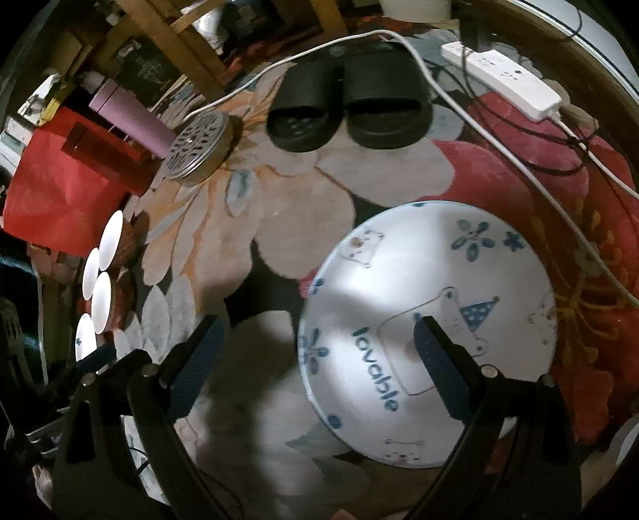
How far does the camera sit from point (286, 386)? 20.2 centimetres
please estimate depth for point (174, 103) 53.8 centimetres
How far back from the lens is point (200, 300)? 26.6 centimetres
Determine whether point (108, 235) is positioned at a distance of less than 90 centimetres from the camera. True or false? True
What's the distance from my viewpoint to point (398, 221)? 16.9 centimetres
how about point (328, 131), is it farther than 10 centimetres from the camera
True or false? True
